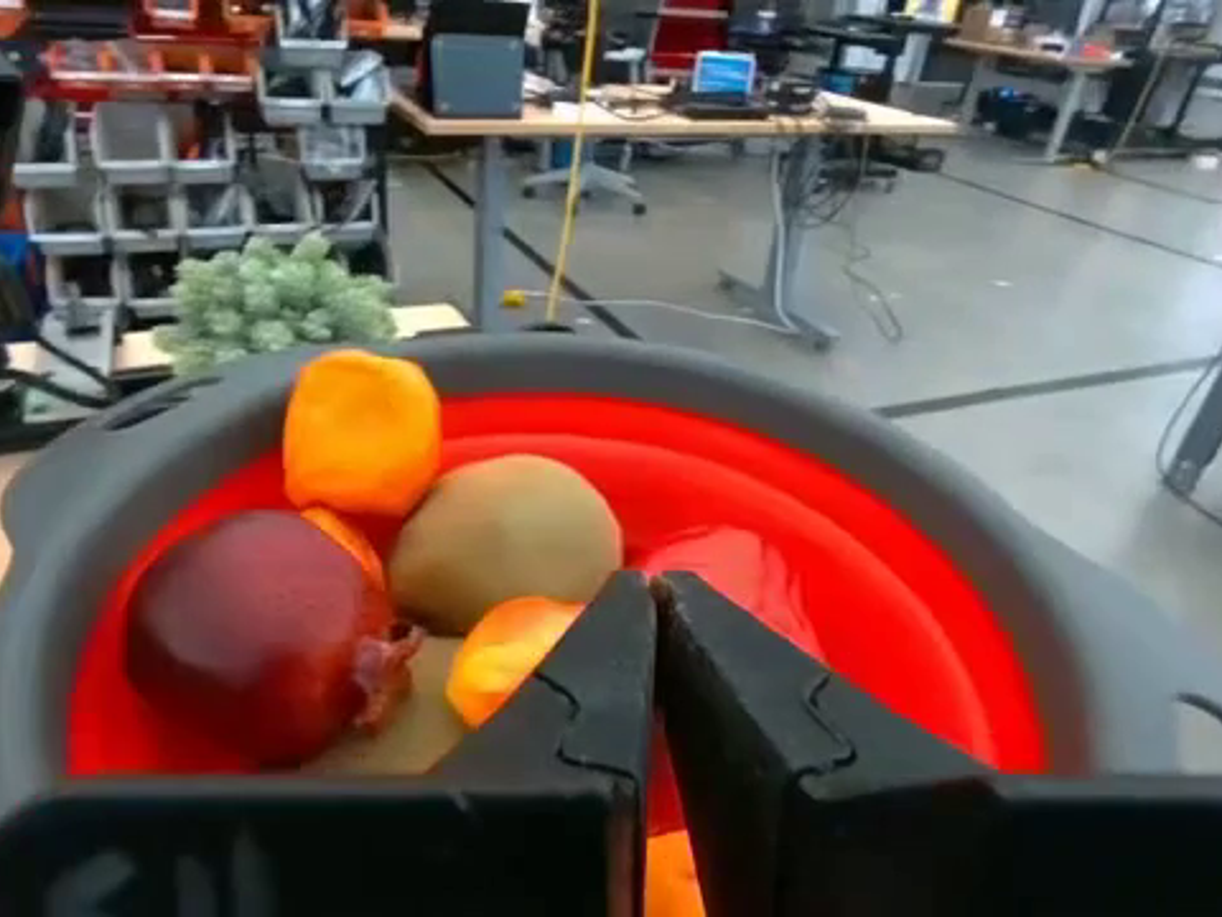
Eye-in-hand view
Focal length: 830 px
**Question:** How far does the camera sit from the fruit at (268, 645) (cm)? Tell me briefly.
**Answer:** The z-distance from the camera to the fruit at (268, 645) is 14.2 cm.

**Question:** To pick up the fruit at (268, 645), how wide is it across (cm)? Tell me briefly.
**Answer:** The real width of the fruit at (268, 645) is roughly 4.6 cm.

